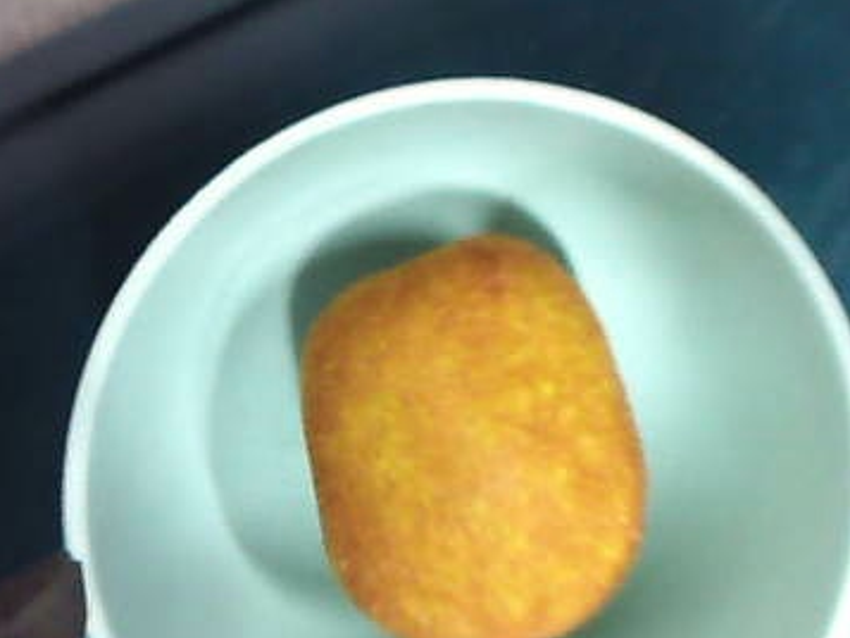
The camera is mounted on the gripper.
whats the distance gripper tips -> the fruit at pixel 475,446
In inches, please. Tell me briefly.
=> Estimated at 2 inches.
